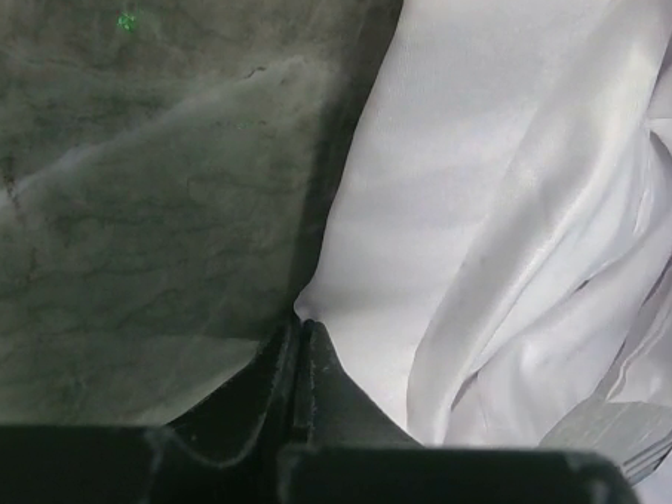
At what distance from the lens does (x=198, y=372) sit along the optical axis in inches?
5.54

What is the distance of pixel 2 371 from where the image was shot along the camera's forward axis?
108 millimetres

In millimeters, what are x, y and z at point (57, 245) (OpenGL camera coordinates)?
(-49, 1, -101)

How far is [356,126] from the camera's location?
126 millimetres

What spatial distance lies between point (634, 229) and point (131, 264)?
0.571ft

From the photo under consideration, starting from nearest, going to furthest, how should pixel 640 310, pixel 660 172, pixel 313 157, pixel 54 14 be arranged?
pixel 54 14 < pixel 313 157 < pixel 660 172 < pixel 640 310

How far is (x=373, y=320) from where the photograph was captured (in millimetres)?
159

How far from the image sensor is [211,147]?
0.109 m

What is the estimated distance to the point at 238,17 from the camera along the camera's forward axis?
0.099m

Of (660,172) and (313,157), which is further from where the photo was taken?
(660,172)

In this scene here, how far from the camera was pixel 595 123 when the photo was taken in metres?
0.154

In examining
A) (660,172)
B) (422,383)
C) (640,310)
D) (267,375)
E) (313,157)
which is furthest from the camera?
(640,310)

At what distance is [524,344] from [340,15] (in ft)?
0.462

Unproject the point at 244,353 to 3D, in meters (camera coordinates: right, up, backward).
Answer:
(-0.023, -0.026, -0.147)

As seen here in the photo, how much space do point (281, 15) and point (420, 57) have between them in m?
0.031

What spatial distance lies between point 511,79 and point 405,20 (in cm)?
3.2

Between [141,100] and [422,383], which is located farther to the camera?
[422,383]

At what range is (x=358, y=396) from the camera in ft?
0.309

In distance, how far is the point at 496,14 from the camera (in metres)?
0.119

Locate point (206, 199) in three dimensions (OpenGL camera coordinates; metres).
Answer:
(-0.026, 0.010, -0.115)

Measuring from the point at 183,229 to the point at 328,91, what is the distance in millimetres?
40

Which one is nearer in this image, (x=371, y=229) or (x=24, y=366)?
(x=24, y=366)
